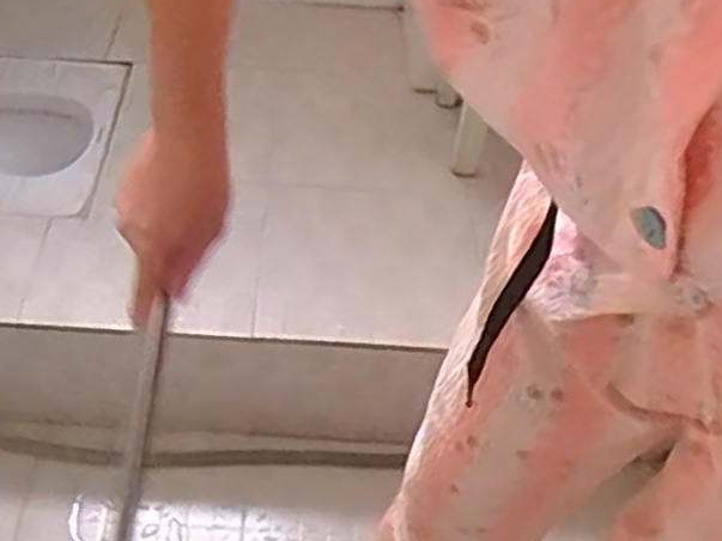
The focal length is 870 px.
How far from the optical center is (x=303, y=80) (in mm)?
1536

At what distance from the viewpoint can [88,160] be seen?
1320mm

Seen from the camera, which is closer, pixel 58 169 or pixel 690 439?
pixel 690 439

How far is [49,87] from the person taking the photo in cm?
145.5

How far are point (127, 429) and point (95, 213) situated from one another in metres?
0.318

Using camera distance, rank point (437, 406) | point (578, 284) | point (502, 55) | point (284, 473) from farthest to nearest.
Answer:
point (284, 473), point (437, 406), point (578, 284), point (502, 55)

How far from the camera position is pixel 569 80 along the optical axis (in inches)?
9.66

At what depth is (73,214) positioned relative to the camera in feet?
4.042

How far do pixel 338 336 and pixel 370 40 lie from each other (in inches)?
28.82

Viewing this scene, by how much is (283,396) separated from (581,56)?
3.141ft

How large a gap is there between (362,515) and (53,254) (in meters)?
0.554

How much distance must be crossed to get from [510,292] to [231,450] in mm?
784

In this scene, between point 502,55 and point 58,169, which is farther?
point 58,169

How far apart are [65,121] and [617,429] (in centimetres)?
109.3

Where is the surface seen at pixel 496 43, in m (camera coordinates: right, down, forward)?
(0.046, -0.078, 0.307)

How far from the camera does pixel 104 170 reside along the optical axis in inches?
51.52

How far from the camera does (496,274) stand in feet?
1.968

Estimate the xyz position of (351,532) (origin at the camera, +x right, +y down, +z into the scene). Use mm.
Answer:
(-16, 352, 1168)

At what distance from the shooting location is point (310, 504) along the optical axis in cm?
118.9

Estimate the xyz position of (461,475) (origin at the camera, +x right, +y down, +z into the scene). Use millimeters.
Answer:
(76, 160, 684)

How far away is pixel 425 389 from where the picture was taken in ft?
3.708

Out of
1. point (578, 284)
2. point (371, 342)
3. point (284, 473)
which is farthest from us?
point (284, 473)

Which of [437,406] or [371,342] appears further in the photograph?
[371,342]
